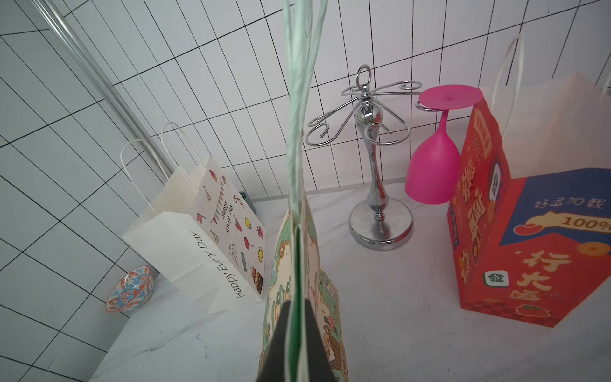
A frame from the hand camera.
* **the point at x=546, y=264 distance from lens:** 25.4 centimetres
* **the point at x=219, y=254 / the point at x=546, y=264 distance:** 44.8 centimetres
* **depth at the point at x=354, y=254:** 51.7 centimetres
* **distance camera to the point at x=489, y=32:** 44.0 centimetres
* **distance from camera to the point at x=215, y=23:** 51.8 centimetres
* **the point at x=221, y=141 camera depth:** 69.4 centimetres
